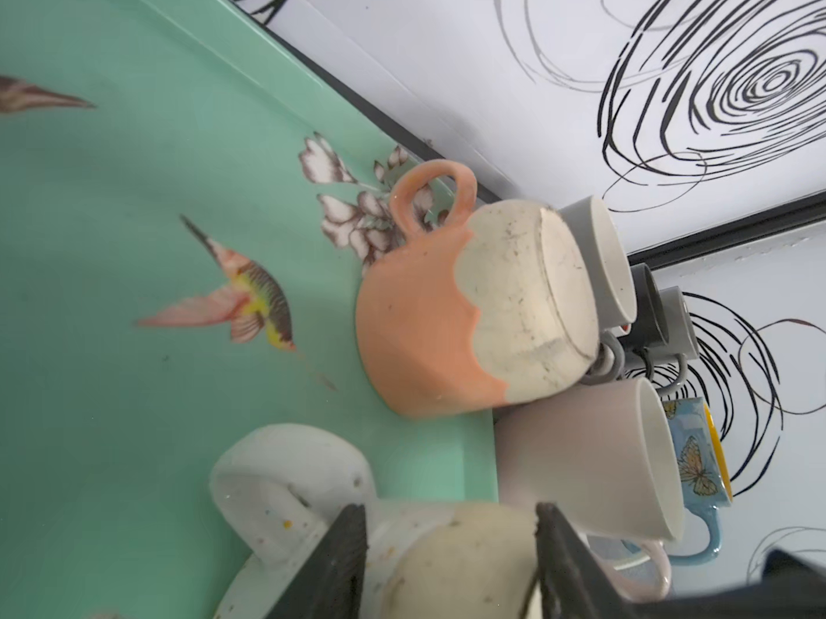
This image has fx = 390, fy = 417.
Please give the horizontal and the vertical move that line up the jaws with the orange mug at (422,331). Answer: left: 12 millimeters, up: 2 millimeters
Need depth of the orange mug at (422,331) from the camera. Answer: 164 millimeters
